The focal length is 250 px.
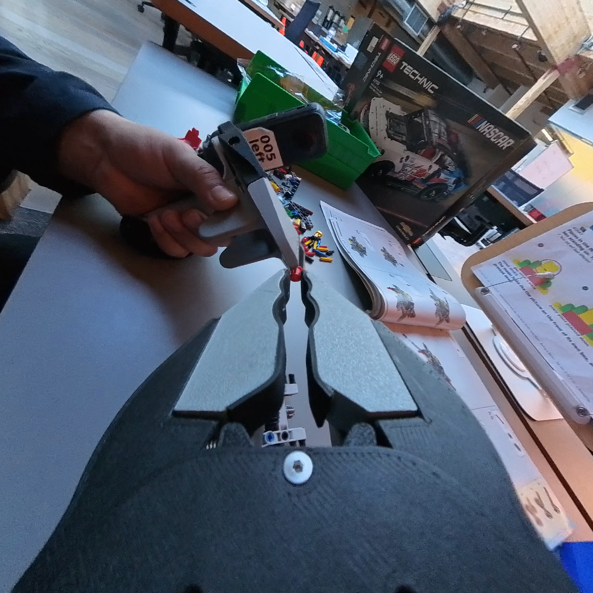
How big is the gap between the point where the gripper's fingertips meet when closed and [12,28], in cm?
272.3

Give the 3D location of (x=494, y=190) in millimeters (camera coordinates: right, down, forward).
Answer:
(1223, -657, 1535)

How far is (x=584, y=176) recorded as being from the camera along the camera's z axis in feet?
15.984

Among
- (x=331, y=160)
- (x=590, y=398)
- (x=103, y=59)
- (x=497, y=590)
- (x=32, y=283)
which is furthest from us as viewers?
(x=103, y=59)

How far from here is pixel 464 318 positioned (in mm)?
403

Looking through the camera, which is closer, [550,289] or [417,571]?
[417,571]

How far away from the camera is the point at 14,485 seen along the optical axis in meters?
0.118

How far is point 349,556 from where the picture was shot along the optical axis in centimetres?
3.9

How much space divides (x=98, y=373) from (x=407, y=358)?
0.182 m

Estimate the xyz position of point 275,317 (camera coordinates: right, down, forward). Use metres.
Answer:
(-0.008, 0.008, 0.097)

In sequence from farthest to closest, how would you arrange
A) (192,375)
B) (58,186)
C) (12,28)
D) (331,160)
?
(12,28), (331,160), (58,186), (192,375)

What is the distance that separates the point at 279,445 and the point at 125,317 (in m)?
0.146

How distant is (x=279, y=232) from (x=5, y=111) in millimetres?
224

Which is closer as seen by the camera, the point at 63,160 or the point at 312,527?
the point at 312,527

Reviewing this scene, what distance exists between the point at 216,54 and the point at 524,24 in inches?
306.43

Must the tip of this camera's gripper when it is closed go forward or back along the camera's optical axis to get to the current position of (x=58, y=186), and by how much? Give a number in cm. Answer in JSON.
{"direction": "forward", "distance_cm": 6.3}

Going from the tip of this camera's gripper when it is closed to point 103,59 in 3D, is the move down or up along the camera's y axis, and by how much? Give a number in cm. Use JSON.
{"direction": "up", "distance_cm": 171.8}

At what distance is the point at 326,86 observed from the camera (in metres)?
0.625

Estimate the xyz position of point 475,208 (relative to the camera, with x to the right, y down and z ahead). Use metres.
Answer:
(1.436, -0.704, 1.993)

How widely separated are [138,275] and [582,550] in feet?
1.646

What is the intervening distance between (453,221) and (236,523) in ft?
8.841

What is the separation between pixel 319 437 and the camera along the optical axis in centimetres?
20.5

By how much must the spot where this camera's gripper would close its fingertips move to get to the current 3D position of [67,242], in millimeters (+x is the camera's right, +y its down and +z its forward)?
(-182, -28, 45)

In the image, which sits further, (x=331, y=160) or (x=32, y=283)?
(x=331, y=160)

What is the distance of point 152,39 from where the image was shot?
8.315 ft

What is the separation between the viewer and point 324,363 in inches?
3.05

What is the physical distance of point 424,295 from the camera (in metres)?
0.377
